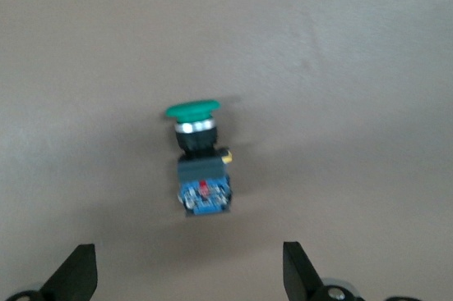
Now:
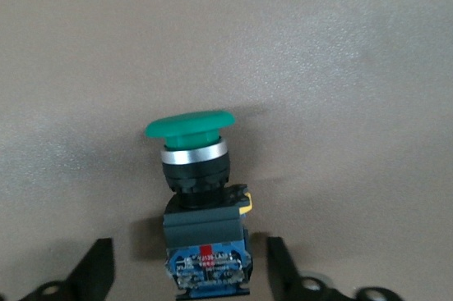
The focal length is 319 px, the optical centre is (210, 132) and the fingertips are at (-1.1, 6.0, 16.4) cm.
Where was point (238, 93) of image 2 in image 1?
[223, 88]
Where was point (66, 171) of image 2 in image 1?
[111, 140]
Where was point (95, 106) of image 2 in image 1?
[130, 98]
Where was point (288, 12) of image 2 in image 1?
[254, 36]
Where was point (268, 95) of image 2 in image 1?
[242, 89]
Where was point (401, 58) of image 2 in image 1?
[327, 66]
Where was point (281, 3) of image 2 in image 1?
[249, 30]
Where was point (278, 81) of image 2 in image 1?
[248, 80]
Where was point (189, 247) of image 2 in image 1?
[193, 182]
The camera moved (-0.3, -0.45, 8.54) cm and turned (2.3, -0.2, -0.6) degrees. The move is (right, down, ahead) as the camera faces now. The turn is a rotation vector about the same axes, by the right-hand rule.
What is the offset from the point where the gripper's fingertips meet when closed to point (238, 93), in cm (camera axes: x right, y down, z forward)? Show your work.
Match in image 1: (223, 88)
Lens distortion: small
Without the rotation = (223, 88) rotated by (-2.3, 0.2, 0.6) degrees = (224, 101)
Parallax in x = 224 − 238 = -14 px
Pixels from centre = 224 − 210 = 14 px
Depth = (focal length × move right − pixels from centre × move ahead) ÷ parallax = (319 × (-0.3) − 14 × 8.54) ÷ (-14) = (-95.7 − 119.56) ÷ (-14) = -215.26 ÷ (-14) = 15.4 cm
Right of the camera = (x − centre x) × depth ÷ focal length = (238 − 210) × 15.4 ÷ 319 = 1.4 cm
Down from the camera = (y − centre y) × depth ÷ focal length = (93 − 132) × 15.4 ÷ 319 = -1.9 cm
Offset = (right, down, depth) − fingertips = (1.4, -1.9, 15.4) − (-1.1, 6.0, 16.4) = (2.5, -7.9, -1.0) cm
Is that point where the fingertips would close? no
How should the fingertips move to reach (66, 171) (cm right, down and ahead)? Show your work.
Match in image 1: (111, 140)
Lens distortion: small
Without the rotation = (111, 140) rotated by (-2.3, 0.2, 0.6) degrees = (112, 152)
Parallax in x = 112 − 66 = 46 px
Pixels from centre = 112 − 210 = -98 px
Depth = (focal length × move right − pixels from centre × move ahead) ÷ parallax = (319 × (-0.3) − (-98) × 8.54) ÷ 46 = (-95.7 − (-836.92)) ÷ 46 = 741.22 ÷ 46 = 16.1 cm
Right of the camera = (x − centre x) × depth ÷ focal length = (66 − 210) × 16.1 ÷ 319 = -7.3 cm
Down from the camera = (y − centre y) × depth ÷ focal length = (171 − 132) × 16.1 ÷ 319 = 2.0 cm
Offset = (right, down, depth) − fingertips = (-7.3, 2.0, 16.1) − (-1.1, 6.0, 16.4) = (-6.2, -4.0, -0.3) cm
Is that point where the fingertips would close? no
